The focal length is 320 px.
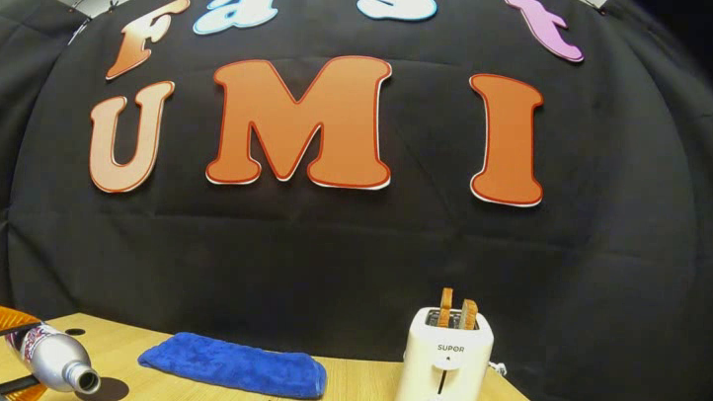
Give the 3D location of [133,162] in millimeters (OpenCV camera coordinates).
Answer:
(-545, -142, 655)

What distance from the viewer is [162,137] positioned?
25.85 inches

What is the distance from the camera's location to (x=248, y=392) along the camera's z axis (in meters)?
0.401

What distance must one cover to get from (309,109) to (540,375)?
791 mm

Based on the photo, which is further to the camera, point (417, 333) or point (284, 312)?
point (284, 312)

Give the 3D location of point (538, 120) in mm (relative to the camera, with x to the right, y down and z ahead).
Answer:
(360, -198, 531)

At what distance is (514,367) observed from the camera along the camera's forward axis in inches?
20.38

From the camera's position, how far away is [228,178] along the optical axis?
0.620m

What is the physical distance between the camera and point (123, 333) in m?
0.546

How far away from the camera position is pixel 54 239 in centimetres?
64.7

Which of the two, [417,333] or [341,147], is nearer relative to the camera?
[417,333]

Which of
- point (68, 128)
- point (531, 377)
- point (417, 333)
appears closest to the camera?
point (417, 333)

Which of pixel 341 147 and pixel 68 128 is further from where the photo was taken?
pixel 68 128

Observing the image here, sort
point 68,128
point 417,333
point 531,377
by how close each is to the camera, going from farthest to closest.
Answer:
point 68,128 → point 531,377 → point 417,333

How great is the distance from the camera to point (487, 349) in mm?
339

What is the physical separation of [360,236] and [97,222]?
2.301 feet

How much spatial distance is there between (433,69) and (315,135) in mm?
290

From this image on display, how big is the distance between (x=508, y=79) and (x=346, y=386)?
2.406 feet

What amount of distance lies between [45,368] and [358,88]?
67.5 cm

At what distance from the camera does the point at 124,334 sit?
0.542m

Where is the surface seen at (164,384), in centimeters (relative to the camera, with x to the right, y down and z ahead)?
(-31.4, 33.7, 36.7)

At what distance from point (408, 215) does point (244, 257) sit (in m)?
0.337

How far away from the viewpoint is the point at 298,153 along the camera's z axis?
60.9cm
